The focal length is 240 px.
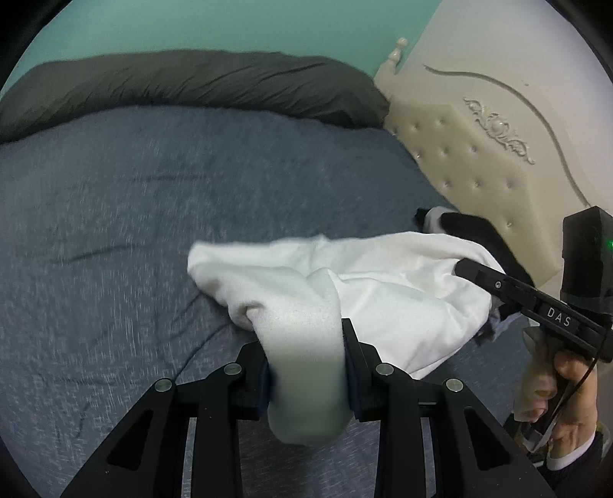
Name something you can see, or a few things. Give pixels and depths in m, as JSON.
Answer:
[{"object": "black-and-white garment", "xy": [460, 224], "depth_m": 0.478}, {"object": "blue-grey bedspread", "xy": [153, 215], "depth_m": 0.330}, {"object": "cream tufted headboard", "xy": [479, 153], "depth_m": 0.632}]

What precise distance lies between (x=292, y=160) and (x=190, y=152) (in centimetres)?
25.0

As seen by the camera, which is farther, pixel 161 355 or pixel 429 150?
pixel 429 150

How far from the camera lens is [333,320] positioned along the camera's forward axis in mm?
99

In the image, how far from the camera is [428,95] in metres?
0.733

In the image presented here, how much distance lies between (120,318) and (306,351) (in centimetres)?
31.8

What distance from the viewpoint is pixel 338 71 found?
2.299 feet

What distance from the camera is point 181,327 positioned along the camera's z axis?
0.930 feet

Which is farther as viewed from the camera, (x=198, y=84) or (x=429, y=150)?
(x=429, y=150)

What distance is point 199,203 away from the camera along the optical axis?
1.246ft

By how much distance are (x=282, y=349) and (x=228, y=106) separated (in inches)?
32.30

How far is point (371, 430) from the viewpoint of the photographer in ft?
0.858

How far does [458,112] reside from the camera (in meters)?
0.649

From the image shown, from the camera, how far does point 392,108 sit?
903 millimetres

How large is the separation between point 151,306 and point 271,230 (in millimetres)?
237

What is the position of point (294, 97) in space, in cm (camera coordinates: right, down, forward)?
(-5.9, -58.1, 68.8)

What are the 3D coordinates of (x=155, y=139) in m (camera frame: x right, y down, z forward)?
(-0.374, -0.297, 0.422)

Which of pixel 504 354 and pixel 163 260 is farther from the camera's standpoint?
pixel 504 354
